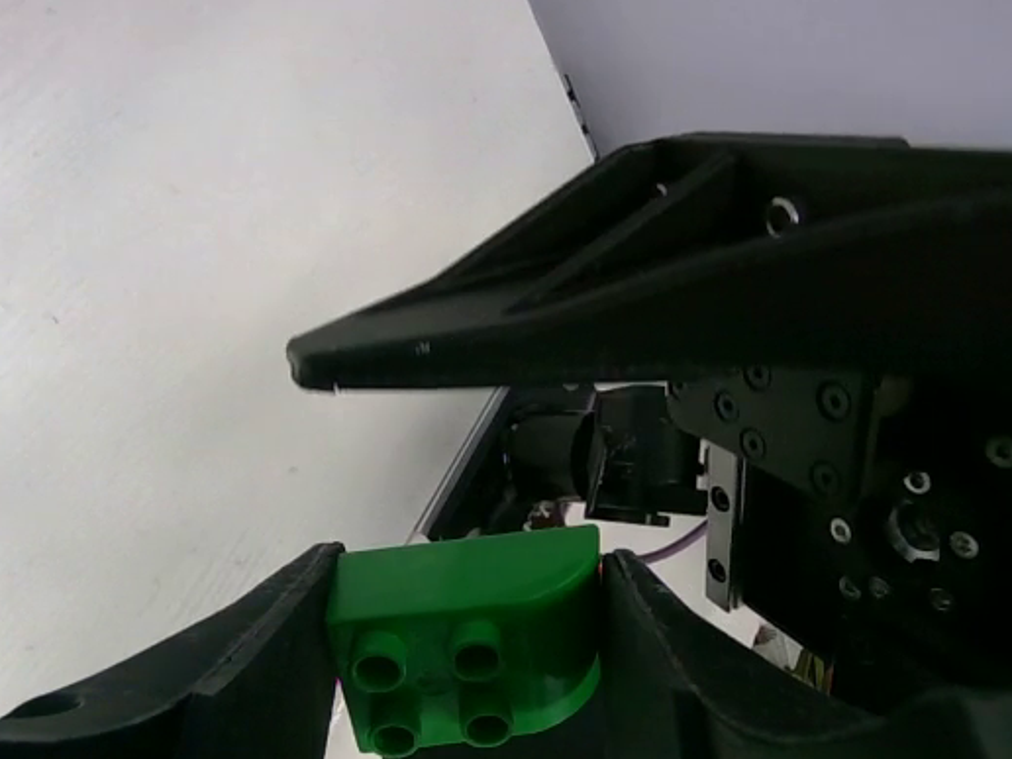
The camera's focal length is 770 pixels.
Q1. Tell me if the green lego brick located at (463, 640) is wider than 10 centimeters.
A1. No.

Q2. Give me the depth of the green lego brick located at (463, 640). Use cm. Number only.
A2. 11.9

